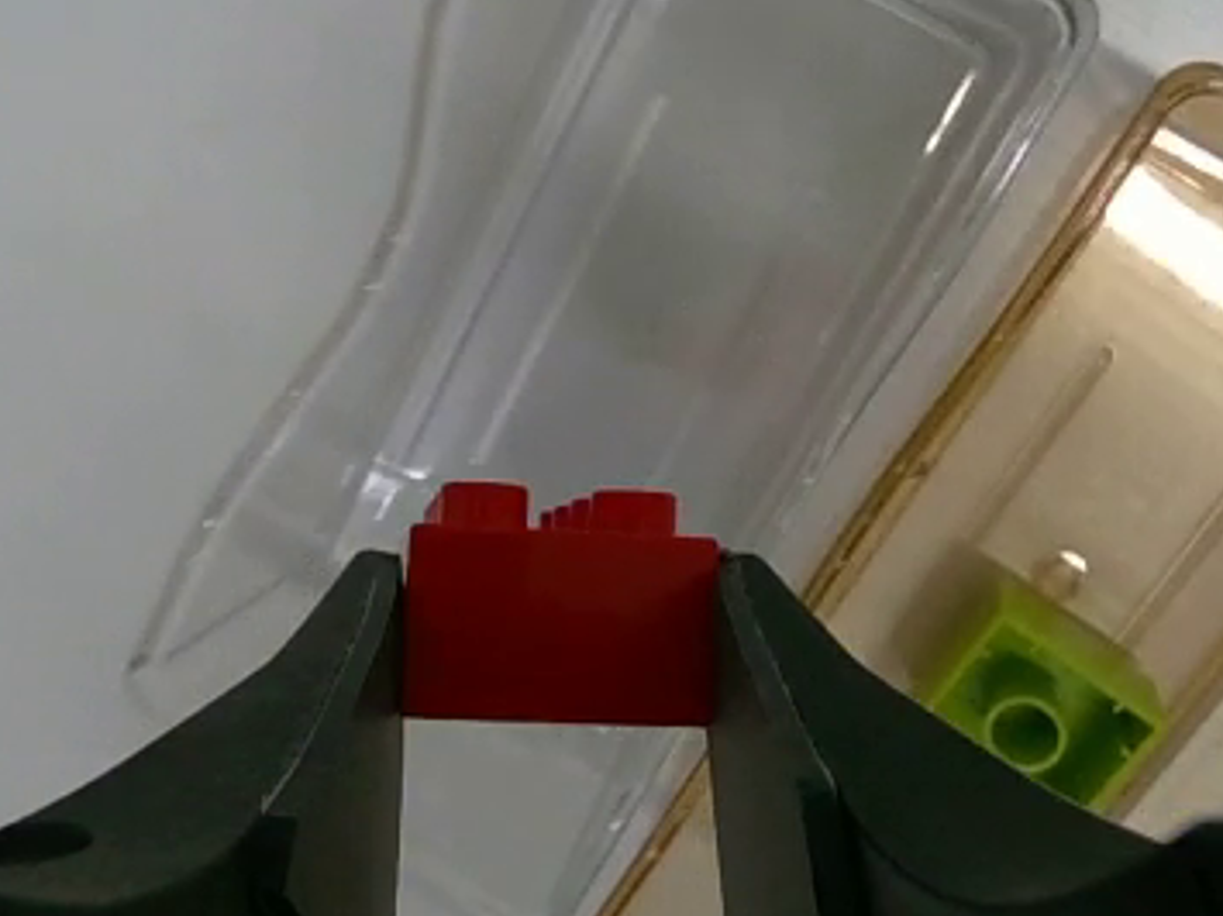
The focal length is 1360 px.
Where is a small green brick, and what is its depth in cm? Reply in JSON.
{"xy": [1031, 680], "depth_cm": 22.0}
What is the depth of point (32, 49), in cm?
27.0
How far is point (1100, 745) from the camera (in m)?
0.22
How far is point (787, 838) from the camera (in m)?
0.10
